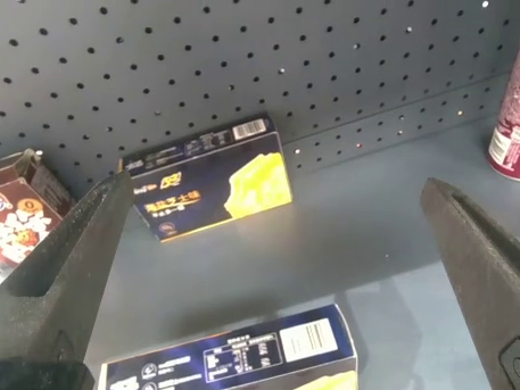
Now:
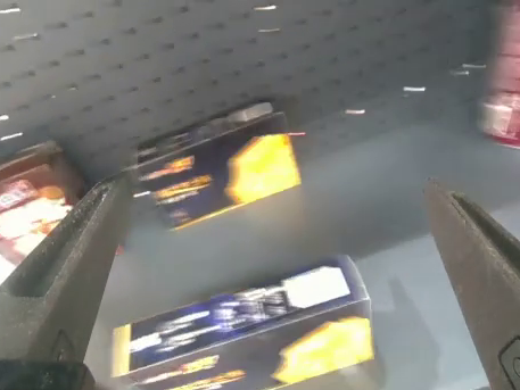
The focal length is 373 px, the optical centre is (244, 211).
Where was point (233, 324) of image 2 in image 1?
[215, 374]
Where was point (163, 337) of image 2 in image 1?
[141, 382]
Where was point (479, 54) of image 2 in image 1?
[483, 77]
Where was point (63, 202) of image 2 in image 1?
[40, 216]
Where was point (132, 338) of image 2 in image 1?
[110, 381]
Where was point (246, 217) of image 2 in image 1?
[237, 234]
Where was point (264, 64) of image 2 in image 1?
[260, 79]
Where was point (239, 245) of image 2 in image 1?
[226, 264]
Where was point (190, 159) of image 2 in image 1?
[178, 175]
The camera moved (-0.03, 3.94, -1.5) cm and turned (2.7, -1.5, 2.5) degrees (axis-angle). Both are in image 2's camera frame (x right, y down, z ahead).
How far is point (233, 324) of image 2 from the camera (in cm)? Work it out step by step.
Match in image 1: (215, 374)
Lens distortion: small
Corrected for the turn = (215, 374) rotated by (-2.7, 1.5, -2.5) degrees = (232, 396)
Shift in y = 396 - 324 = 72 px
Pixels from centre = 396 - 211 = 185 px
Depth = (focal length * move down - pixels from centre * move ahead) / shift = (373 * 3.94 - 185 * (-1.5)) / 72 = (1469.62 - (-277.5)) / 72 = 1747.12 / 72 = 24.3 cm
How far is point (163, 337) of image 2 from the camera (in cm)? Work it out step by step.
Match in image 1: (141, 382)
Lens distortion: small
Corrected for the turn = (141, 382) rotated by (-2.7, 1.5, -2.5) degrees = (157, 407)
Shift in y = 407 - 337 = 70 px
Pixels from centre = 407 - 211 = 196 px
Depth = (focal length * move down - pixels from centre * move ahead) / shift = (373 * 3.94 - 196 * (-1.5)) / 70 = (1469.62 - (-294)) / 70 = 1763.62 / 70 = 25.2 cm
